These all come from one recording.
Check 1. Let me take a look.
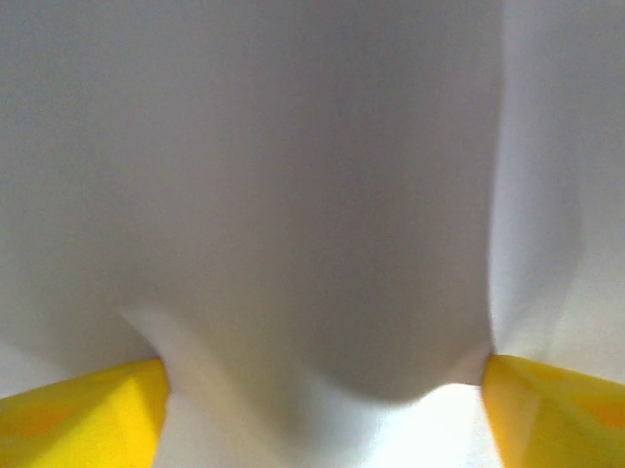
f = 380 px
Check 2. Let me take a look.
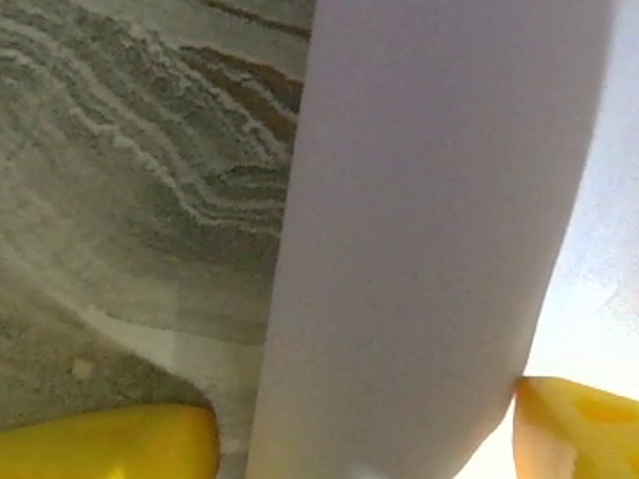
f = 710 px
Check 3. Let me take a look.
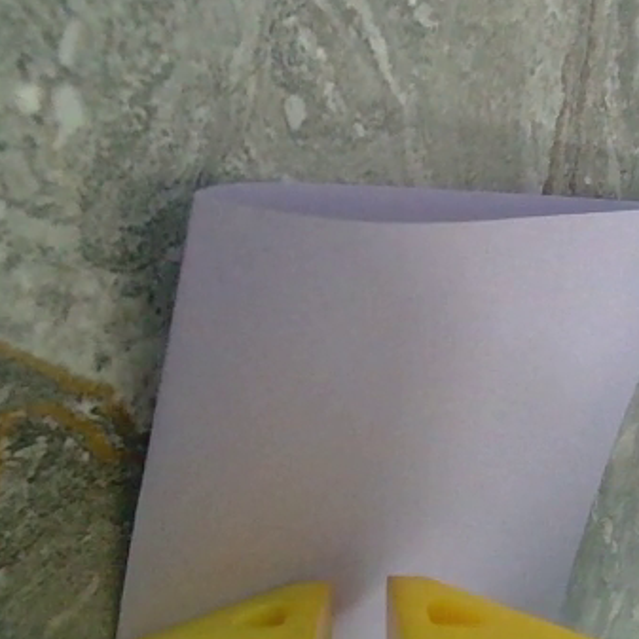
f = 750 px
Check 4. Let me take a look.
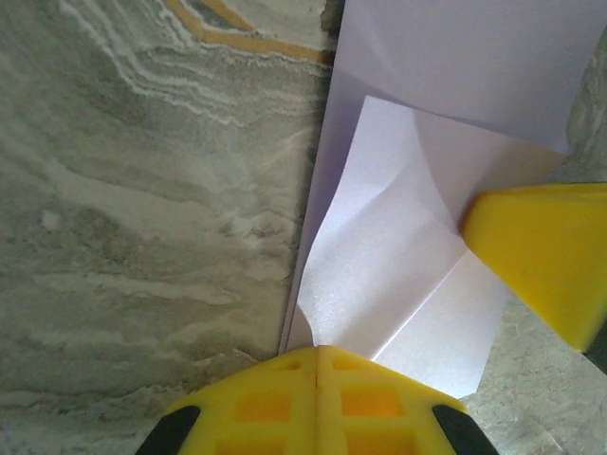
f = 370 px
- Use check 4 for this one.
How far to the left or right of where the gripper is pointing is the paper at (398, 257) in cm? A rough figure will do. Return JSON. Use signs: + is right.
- {"right_cm": 2}
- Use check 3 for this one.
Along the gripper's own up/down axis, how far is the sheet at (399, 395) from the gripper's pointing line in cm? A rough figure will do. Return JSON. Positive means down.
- {"down_cm": -3}
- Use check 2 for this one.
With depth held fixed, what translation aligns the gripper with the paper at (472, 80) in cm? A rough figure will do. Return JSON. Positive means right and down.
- {"right_cm": 1, "down_cm": -5}
